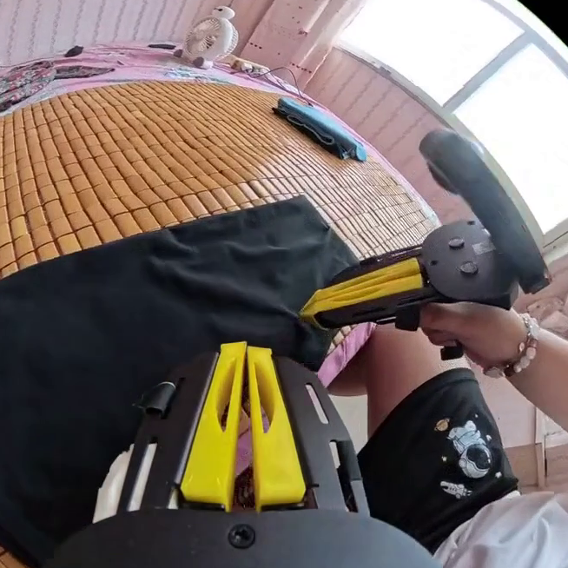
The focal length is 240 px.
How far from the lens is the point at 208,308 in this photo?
0.22 metres

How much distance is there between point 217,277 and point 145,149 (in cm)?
26.3

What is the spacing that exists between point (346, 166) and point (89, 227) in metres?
0.60

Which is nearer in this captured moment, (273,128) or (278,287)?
(278,287)

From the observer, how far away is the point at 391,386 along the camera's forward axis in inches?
11.44

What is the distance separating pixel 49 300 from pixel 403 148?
1.63 meters

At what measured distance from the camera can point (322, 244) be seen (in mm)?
355

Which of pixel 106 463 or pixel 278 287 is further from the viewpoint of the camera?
pixel 278 287

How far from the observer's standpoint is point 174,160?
32.9 centimetres

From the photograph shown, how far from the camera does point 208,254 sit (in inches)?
9.95

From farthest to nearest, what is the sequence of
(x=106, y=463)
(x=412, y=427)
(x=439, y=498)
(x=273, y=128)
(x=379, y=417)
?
(x=273, y=128)
(x=379, y=417)
(x=412, y=427)
(x=439, y=498)
(x=106, y=463)

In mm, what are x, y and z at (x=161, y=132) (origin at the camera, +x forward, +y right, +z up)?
(358, -196, 276)

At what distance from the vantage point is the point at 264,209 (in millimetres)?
336

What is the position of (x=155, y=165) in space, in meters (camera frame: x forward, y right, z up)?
(0.307, -0.173, 0.179)

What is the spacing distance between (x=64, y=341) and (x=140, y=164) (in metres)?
0.27

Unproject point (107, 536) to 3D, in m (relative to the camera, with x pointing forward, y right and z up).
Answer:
(0.024, -0.039, -0.054)

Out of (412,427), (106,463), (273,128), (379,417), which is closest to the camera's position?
(106,463)

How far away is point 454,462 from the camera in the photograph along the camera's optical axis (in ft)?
0.56

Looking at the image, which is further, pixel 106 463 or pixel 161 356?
pixel 161 356

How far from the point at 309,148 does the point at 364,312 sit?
1.721 ft

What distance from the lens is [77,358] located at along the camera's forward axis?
137mm

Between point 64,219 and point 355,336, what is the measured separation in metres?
0.39

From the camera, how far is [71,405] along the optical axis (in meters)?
0.12
